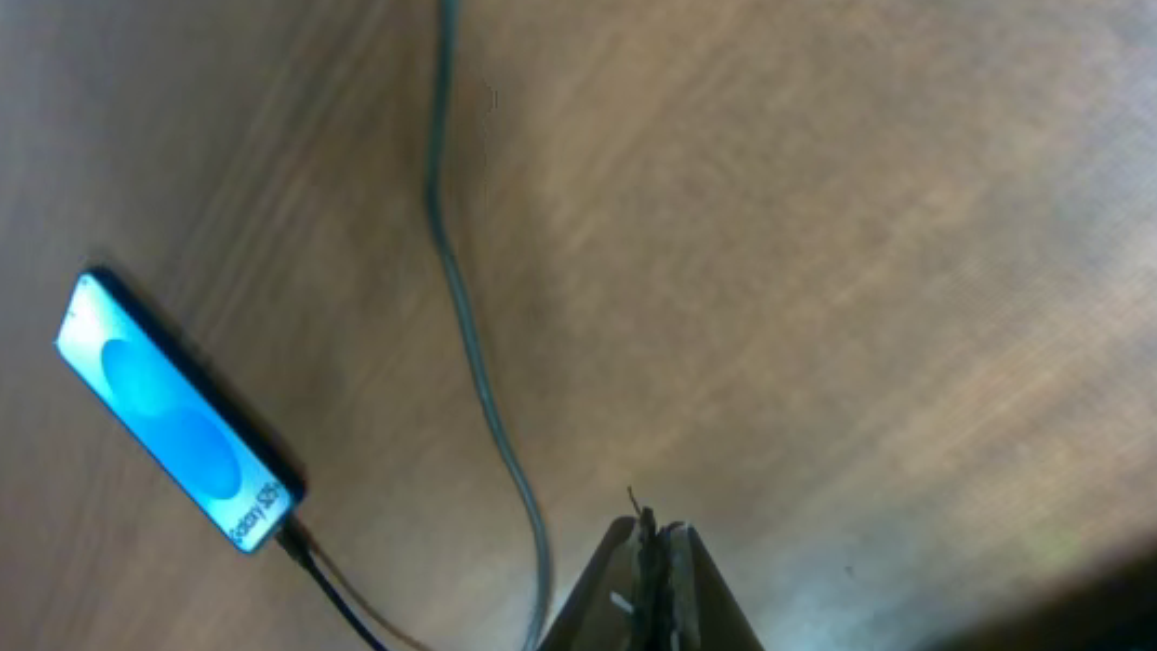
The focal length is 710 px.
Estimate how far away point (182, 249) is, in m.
0.331
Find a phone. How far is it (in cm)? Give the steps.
Location: (158, 392)
Edges: (72, 298), (279, 521)
Span in pixels = sqrt((279 - 72)^2 + (521 - 298)^2) = 304 px
Physical span ≈ 15.9 cm
Distance from the camera = focal length * physical span / span in pixels = 710 * 15.9 / 304 = 37.1 cm
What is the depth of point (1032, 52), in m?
0.186
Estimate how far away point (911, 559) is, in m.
0.247
